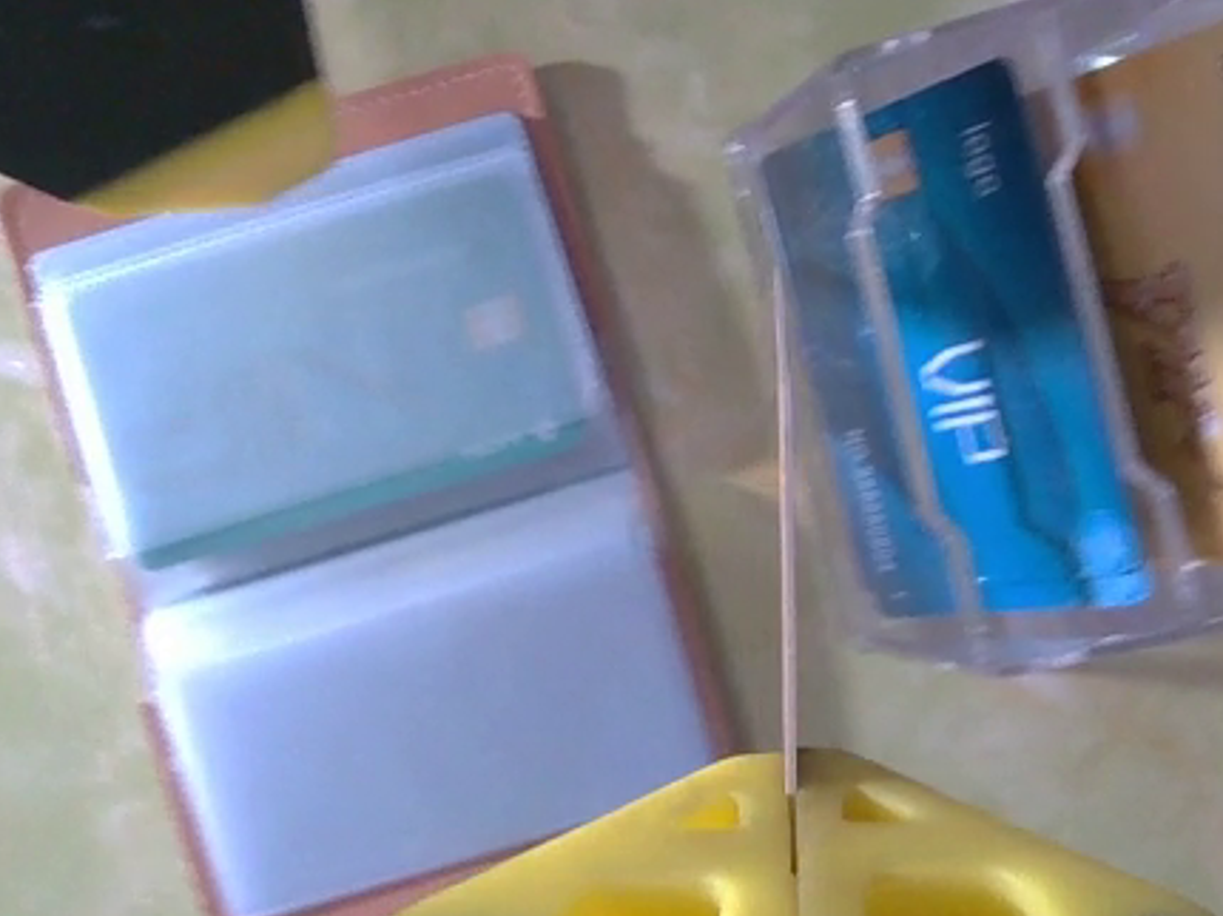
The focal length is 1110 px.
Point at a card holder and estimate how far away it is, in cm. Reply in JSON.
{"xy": [342, 399], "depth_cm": 20.6}
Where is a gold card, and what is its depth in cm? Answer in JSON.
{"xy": [1207, 251], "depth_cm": 17.6}
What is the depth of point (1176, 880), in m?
0.22
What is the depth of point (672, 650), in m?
0.21
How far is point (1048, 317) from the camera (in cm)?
17.9
